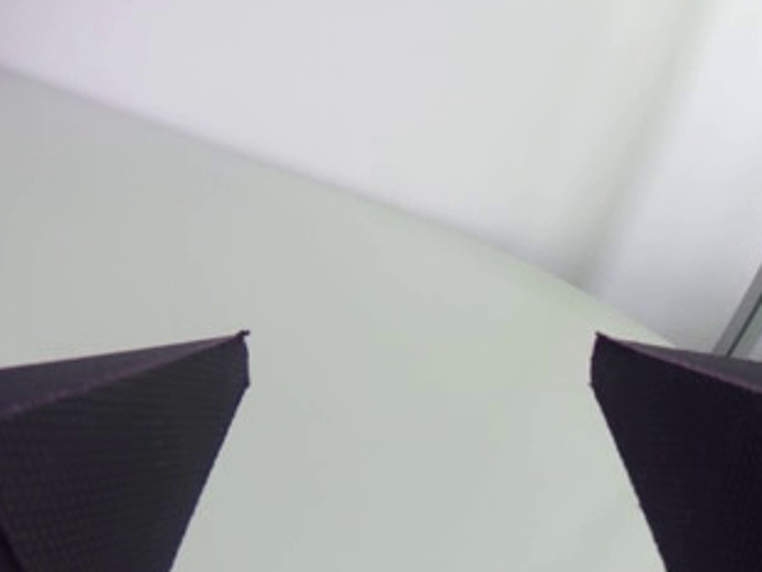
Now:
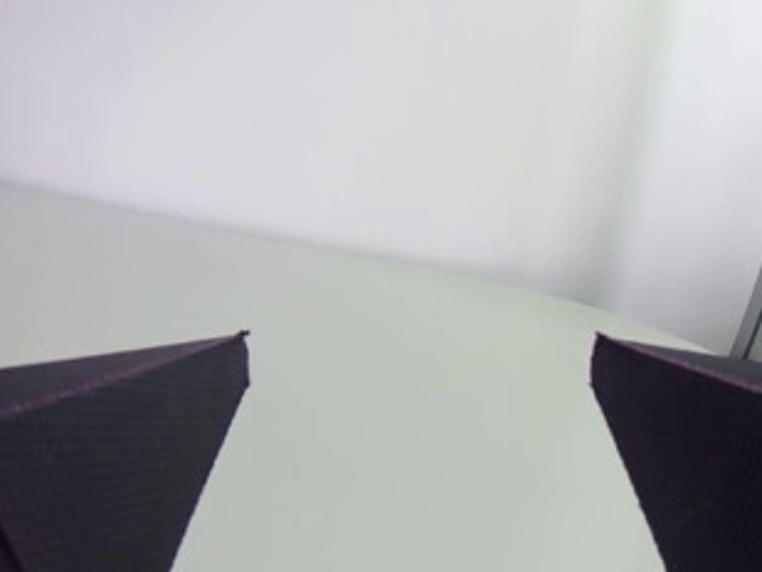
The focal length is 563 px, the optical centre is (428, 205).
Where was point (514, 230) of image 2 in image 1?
[517, 202]
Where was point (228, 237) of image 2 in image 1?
[233, 163]
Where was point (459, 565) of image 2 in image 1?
[432, 528]
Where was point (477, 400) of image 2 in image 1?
[462, 365]
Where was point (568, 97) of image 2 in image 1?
[593, 81]
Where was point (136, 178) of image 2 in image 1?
[150, 90]
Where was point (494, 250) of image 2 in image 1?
[494, 218]
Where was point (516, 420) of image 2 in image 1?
[498, 391]
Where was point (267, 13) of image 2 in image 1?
out of view
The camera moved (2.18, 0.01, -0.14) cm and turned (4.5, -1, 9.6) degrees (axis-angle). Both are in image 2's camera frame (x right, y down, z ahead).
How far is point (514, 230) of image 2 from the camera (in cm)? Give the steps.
Match in image 1: (517, 202)
Lens distortion: small
With the camera's turn undone = (517, 202) rotated by (-4.5, 1, -9.6) degrees = (529, 230)
Disparity in x = 529 - 514 = 15 px
Pixels from centre = 529 - 428 = 101 px
Depth = (focal length * move right - pixels from centre * move ahead) / disparity = (563 * 2.18 - 101 * (-0.14)) / 15 = (1227.34 - (-14.14)) / 15 = 1241.48 / 15 = 82.8 cm
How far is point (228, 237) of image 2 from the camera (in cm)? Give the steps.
Match in image 1: (233, 163)
Lens distortion: too large to triangulate
Depth ≈ 73.7 cm
